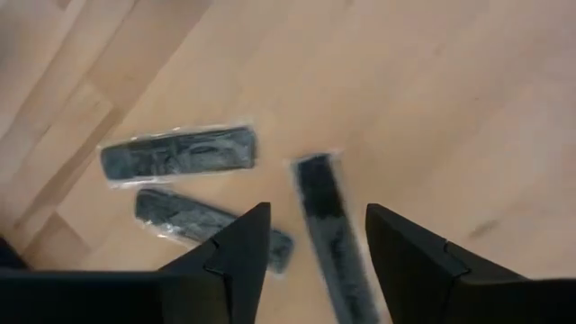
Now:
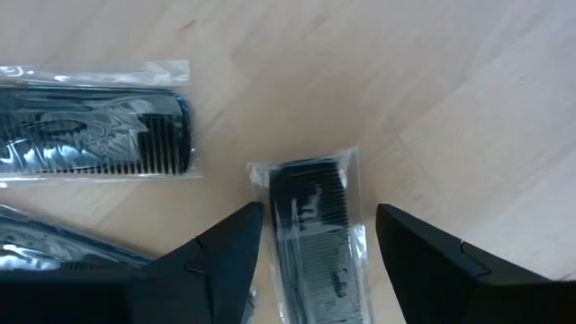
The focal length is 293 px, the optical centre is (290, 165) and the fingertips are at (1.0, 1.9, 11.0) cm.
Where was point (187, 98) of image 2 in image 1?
[253, 131]
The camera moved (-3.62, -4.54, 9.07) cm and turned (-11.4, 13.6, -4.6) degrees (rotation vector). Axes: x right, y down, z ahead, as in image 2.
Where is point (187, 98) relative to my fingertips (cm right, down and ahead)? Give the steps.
In image 1: (253, 131)
Lens distortion: small
With the camera's turn undone = (253, 131) rotated by (11.4, -13.6, 4.6) degrees = (181, 59)
Shift in y = 59 - 98 = -39 px
Pixels from centre = 59 - 165 = -106 px
Depth = (focal length * move down - pixels from centre * move ahead) / shift = (293 * (-4.54) - (-106) * 9.07) / (-39) = (-1330.22 - (-961.42)) / (-39) = -368.8 / (-39) = 9.5 cm
Right of the camera = (x - centre x) * depth / focal length = (187 - 290) * 9.5 / 293 = -3.3 cm
Down from the camera = (y - centre y) * depth / focal length = (98 - 165) * 9.5 / 293 = -2.2 cm
Offset = (right, down, depth) - fingertips = (-3.3, -2.2, 9.5) - (1.0, 1.9, 11.0) = (-4.3, -4.1, -1.5) cm
Between the fingers? no
